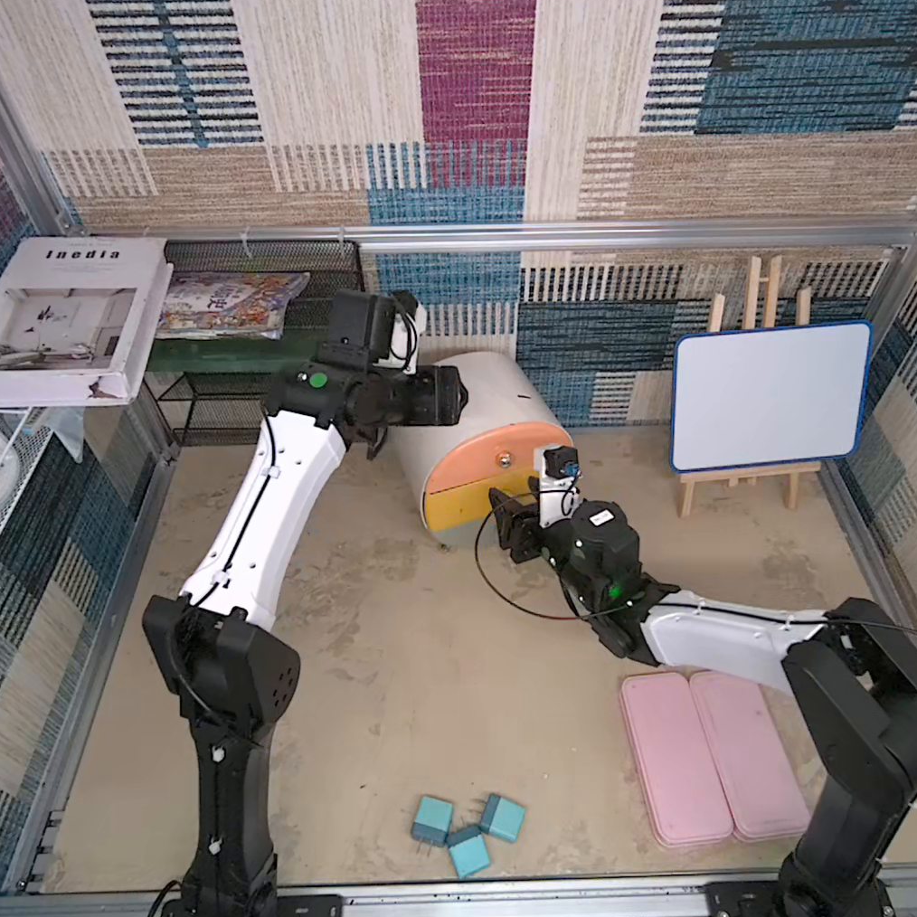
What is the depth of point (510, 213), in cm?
95.4
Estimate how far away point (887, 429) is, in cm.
108.1
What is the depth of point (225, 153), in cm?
87.5
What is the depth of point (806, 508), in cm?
112.4
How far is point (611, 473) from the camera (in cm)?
122.4
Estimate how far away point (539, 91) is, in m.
0.83
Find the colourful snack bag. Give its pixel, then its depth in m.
(197, 304), 0.857 m
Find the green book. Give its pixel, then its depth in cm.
(319, 353), 64.9 cm
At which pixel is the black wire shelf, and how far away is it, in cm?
(187, 407), 116.8 cm
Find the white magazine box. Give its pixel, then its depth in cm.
(81, 313), 77.5 cm
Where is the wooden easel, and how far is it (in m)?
(772, 266), 0.971 m
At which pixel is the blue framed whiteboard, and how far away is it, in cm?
(788, 392), 102.4 cm
